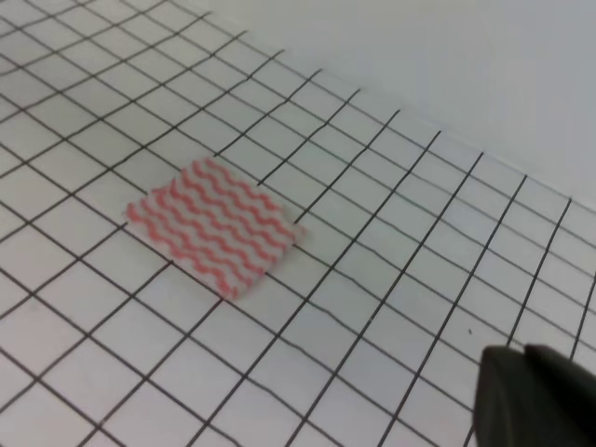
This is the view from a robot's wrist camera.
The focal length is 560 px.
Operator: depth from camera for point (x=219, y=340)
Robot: It's roughly 14.7 inches from the lens.
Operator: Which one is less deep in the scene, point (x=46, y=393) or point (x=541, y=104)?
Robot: Point (x=46, y=393) is closest.
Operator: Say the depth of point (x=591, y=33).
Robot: 17.7 inches.
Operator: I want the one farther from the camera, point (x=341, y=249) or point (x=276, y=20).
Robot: My answer is point (x=276, y=20).
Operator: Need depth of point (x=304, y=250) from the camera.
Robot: Maybe 17.3 inches.
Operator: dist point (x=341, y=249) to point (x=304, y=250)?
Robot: Approximately 1.2 inches.
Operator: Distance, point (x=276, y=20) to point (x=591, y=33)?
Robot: 11.5 inches or so.
